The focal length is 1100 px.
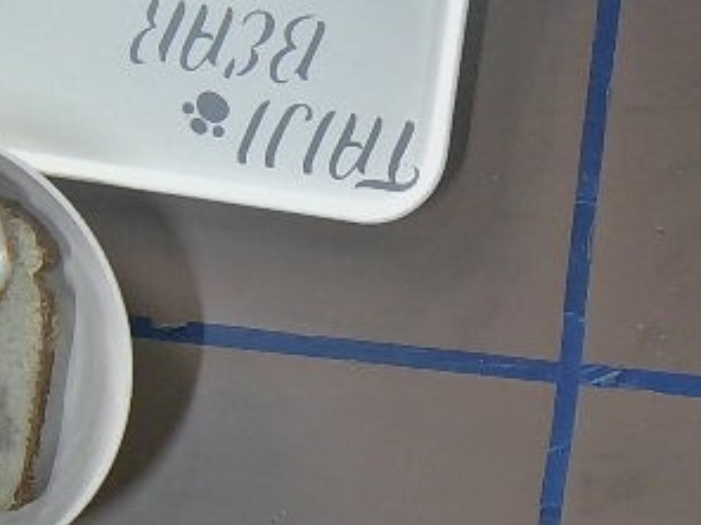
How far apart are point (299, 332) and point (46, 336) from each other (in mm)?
107

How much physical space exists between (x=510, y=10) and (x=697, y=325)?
0.162 m

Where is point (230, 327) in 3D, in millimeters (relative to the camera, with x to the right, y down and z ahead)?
(-54, 30, 510)

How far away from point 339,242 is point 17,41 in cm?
16.7

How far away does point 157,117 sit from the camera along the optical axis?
514 millimetres

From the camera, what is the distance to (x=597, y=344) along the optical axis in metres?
0.486

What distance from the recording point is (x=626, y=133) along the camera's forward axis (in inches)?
19.06

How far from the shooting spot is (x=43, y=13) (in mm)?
522

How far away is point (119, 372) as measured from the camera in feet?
1.630

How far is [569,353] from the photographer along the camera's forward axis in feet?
1.599

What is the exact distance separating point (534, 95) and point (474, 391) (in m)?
0.134

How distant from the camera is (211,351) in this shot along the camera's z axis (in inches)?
20.15

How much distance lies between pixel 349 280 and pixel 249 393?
2.73 inches

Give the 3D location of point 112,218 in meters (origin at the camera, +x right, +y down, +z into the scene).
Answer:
(-0.106, -0.019, 0.519)

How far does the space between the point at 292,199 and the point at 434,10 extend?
0.104 m

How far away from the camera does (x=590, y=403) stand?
0.486 metres

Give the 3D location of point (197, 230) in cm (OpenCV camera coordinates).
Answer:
(-6.8, -1.4, 51.3)

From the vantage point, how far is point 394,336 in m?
0.499

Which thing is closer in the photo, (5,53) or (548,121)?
(548,121)
